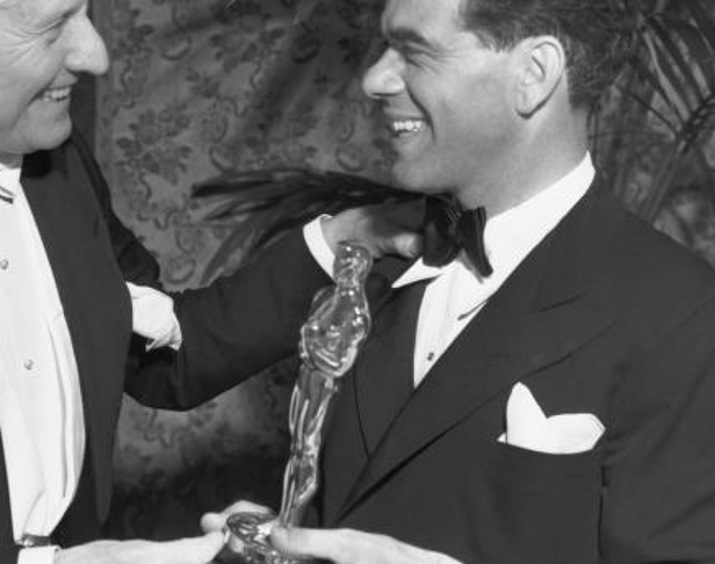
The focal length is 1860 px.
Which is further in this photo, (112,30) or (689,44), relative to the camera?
(112,30)

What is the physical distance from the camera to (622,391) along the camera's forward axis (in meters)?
1.83

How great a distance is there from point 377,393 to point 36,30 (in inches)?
20.5

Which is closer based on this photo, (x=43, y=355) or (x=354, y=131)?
(x=43, y=355)

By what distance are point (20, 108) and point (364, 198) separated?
1.01 meters

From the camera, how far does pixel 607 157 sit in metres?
3.12

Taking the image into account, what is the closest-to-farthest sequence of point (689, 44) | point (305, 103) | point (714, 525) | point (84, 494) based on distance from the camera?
point (714, 525)
point (84, 494)
point (689, 44)
point (305, 103)

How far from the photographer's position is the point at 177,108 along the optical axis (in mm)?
3237

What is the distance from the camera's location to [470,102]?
190 centimetres

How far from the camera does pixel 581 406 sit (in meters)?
1.83

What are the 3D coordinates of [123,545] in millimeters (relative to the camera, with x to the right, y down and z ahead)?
(-209, 235, 1660)

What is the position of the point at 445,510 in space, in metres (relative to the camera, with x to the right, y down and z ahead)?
(0.09, 0.23, 1.89)

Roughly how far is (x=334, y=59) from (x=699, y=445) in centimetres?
154

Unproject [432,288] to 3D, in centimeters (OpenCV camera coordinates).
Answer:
(8, 1, 201)

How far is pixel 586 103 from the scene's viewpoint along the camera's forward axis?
1947mm

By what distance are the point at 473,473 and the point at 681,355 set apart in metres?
0.24

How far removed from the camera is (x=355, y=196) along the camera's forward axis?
2.85 m

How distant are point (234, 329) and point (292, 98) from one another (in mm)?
996

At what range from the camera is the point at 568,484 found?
1815 mm

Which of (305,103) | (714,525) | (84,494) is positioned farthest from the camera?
(305,103)

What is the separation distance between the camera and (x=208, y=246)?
3267mm

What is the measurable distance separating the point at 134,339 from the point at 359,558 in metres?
0.73

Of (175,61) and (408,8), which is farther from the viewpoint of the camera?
(175,61)
